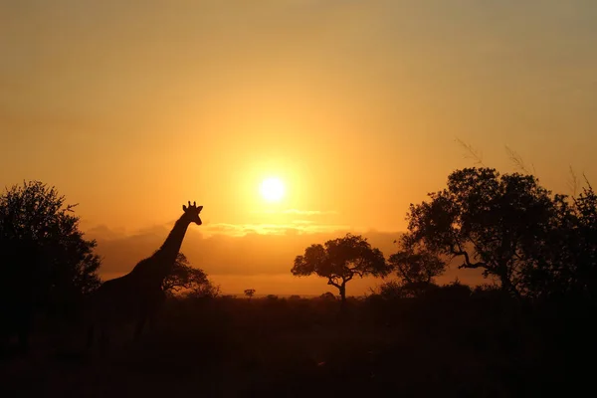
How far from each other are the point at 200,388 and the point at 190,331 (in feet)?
16.5

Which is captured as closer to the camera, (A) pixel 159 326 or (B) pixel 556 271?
(B) pixel 556 271

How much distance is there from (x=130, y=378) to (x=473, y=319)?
20.3m

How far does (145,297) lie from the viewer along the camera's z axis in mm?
21328

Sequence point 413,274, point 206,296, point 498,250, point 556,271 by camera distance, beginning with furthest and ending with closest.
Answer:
point 413,274, point 206,296, point 498,250, point 556,271

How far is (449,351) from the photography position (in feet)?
72.7

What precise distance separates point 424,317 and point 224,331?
14.7 metres

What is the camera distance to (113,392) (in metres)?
15.9

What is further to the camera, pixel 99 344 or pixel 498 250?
pixel 498 250

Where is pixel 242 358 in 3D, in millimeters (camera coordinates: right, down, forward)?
(-2186, 6209, 19859)

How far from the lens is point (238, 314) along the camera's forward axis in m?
39.0

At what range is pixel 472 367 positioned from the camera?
59.5ft

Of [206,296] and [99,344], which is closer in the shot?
[99,344]

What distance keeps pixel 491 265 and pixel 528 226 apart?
9.50ft

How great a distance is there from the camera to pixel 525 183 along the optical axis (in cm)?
2845

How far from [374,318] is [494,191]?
13567mm

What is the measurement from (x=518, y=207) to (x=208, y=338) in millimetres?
17777

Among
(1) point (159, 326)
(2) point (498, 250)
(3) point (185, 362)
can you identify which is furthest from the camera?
(2) point (498, 250)

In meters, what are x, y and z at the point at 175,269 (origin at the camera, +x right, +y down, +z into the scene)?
(-13.96, 7.97, 58.03)

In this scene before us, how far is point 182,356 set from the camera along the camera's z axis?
19562 millimetres

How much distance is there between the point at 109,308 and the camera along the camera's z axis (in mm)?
20562

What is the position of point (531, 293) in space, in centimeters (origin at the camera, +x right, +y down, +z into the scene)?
(656, 264, 1437)

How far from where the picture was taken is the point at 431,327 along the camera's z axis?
30.2 meters
